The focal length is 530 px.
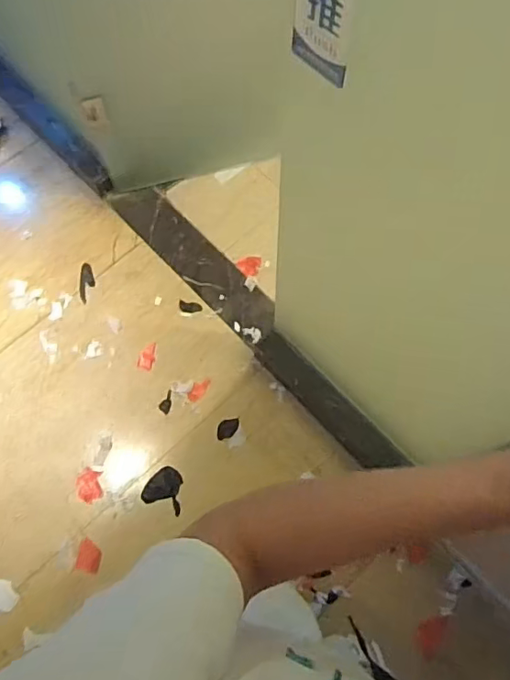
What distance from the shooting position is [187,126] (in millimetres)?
1645

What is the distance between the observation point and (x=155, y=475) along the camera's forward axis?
140.2 centimetres

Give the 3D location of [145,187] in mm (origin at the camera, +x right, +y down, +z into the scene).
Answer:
(-349, -486, 1688)

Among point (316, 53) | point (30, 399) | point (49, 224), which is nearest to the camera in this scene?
point (316, 53)

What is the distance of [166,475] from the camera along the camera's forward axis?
55.06 inches

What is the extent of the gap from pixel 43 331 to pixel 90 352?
156 mm

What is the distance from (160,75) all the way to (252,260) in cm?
58.8

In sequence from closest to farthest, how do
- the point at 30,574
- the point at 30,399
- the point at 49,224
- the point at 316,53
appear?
1. the point at 316,53
2. the point at 30,574
3. the point at 30,399
4. the point at 49,224

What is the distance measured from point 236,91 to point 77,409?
1.059 m

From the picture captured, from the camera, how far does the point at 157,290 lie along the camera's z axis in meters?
1.582

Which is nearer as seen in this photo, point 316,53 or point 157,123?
point 316,53

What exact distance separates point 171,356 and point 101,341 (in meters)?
0.210

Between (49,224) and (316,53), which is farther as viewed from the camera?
(49,224)

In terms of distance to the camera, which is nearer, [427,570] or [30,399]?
[427,570]

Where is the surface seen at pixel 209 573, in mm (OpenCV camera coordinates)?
(-27, 141, 320)

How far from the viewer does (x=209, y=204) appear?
169.7 cm

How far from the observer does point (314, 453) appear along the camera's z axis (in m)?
1.381

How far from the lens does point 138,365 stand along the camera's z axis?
58.78 inches

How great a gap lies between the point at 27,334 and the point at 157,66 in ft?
2.788

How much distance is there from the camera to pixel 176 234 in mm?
1667

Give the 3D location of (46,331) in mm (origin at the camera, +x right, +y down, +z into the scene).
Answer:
(-602, -25, 1531)

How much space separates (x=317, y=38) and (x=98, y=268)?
116.4 centimetres

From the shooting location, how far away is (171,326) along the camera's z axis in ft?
5.065
